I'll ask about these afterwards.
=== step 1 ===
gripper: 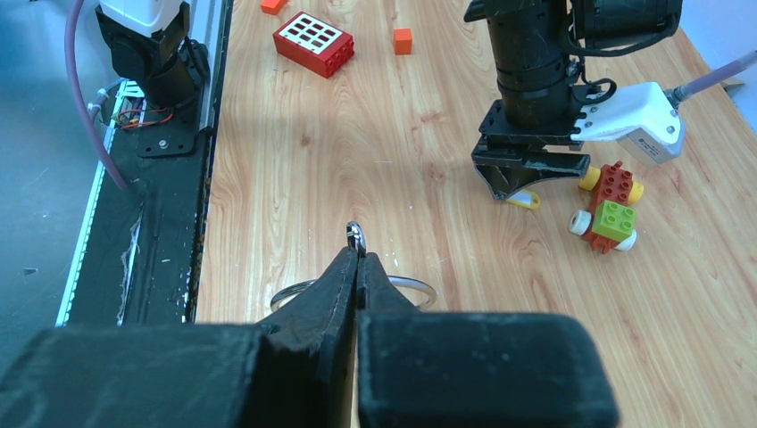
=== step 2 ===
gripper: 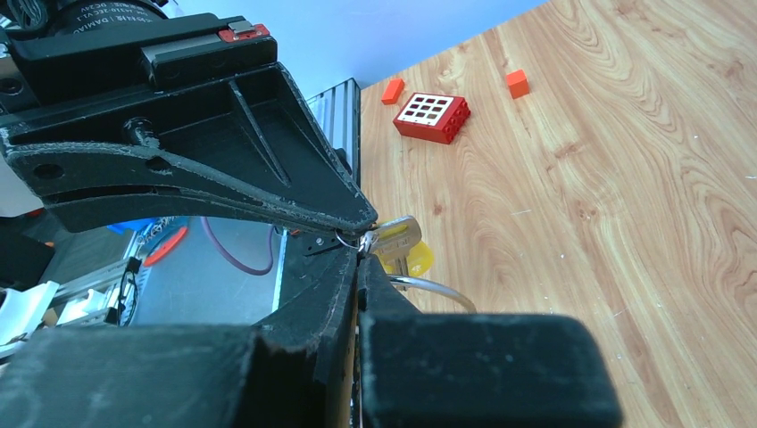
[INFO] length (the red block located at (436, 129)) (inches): 4.0
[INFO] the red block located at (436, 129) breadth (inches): 2.8
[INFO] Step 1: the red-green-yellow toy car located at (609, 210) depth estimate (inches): 15.5
